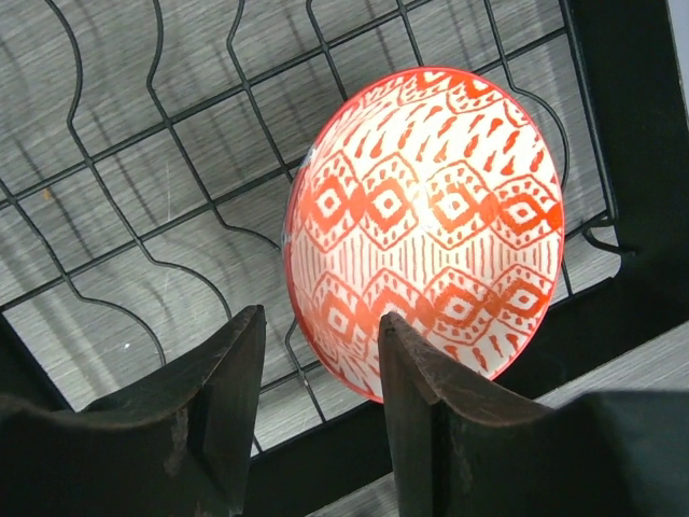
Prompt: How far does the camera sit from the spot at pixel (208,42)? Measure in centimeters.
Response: 20.1 cm.

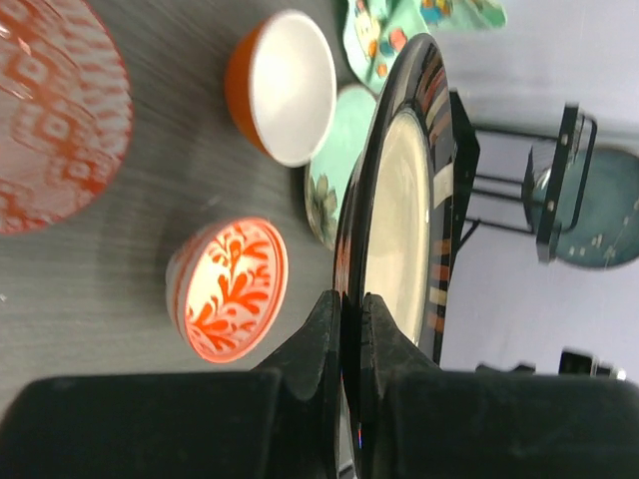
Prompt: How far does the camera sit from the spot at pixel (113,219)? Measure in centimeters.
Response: 30.1 cm.

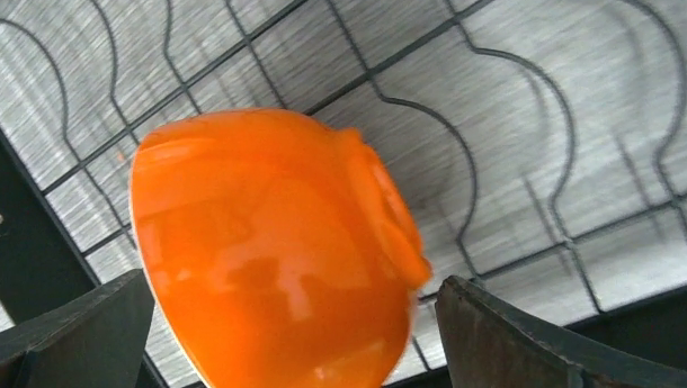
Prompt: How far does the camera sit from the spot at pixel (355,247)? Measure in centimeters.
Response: 13.1 cm.

